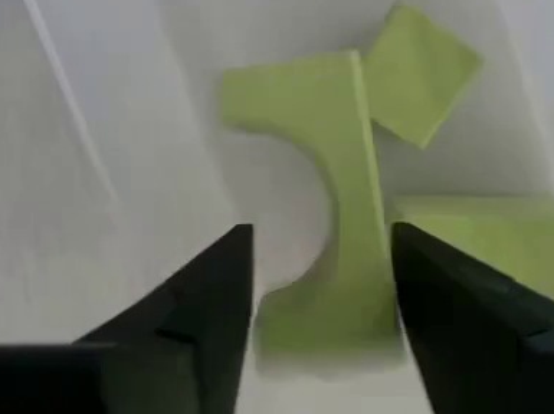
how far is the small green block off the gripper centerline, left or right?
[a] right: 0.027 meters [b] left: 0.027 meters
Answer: [a] right: 0.027 meters
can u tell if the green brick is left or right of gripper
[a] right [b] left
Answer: [a] right
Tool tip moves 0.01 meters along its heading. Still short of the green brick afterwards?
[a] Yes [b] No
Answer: [a] Yes
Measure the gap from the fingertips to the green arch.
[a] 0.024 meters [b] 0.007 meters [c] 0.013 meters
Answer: [a] 0.024 meters
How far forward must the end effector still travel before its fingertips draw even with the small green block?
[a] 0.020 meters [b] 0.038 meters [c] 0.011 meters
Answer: [b] 0.038 meters
